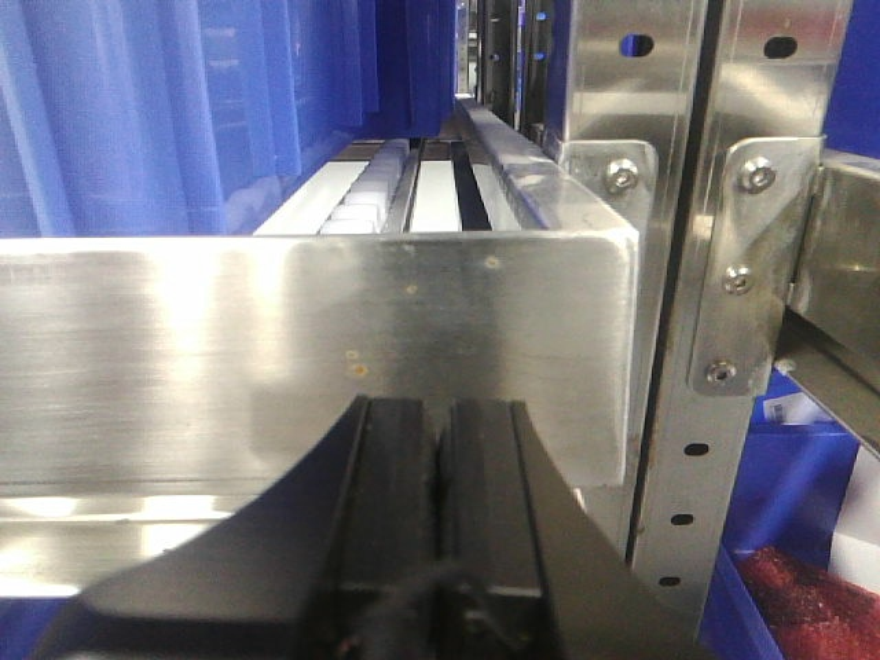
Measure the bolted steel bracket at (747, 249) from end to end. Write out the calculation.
Real size ≈ 12.2 cm
Edge pixels: (713, 395), (774, 138)
Size in the image = √((774 - 713)² + (395 - 138)²) = 264 px
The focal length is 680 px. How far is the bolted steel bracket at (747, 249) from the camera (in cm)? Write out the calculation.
Distance from the camera = focal length · real size / size in the image = 680 · 12.2 / 264 = 31.4 cm
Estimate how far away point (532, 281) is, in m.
0.161
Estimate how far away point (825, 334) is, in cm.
30.3
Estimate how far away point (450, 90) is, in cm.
65.9
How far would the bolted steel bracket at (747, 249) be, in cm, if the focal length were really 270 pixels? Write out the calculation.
Distance from the camera = focal length · real size / size in the image = 270 · 12.2 / 264 = 12.5 cm
